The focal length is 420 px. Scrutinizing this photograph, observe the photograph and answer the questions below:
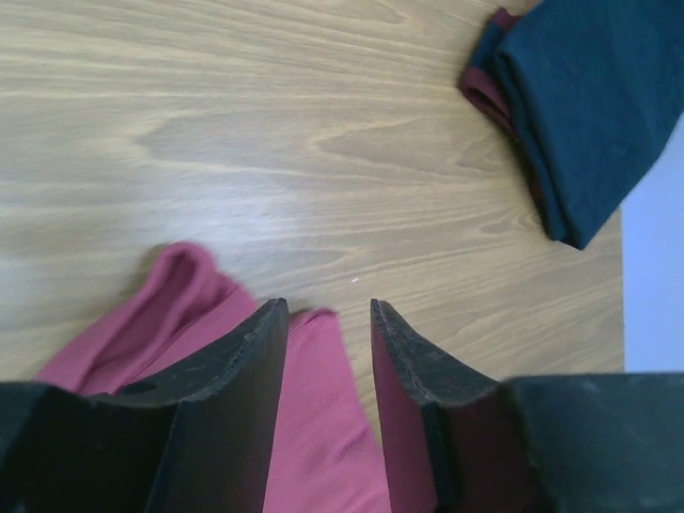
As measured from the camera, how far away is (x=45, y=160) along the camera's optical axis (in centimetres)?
18.9

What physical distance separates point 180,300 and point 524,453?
203mm

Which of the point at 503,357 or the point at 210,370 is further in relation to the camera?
the point at 503,357

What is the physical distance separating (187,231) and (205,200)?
20mm

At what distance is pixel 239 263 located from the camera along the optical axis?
0.243 meters

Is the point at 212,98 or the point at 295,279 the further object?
the point at 295,279

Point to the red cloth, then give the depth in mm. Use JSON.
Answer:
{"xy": [316, 417], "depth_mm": 270}

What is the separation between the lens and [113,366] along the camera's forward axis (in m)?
0.196

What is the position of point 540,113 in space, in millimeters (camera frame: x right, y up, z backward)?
(157, 119, -333)

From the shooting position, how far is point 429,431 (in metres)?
0.050

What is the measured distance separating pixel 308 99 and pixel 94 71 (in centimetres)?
11.8

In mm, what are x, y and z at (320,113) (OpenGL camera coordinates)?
(-16, 96, -269)

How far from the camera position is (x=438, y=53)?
32.9cm

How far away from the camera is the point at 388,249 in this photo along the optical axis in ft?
1.004

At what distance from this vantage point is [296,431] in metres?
0.262

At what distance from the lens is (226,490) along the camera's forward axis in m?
0.074

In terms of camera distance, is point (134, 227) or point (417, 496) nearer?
point (417, 496)

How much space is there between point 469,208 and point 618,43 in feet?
0.686
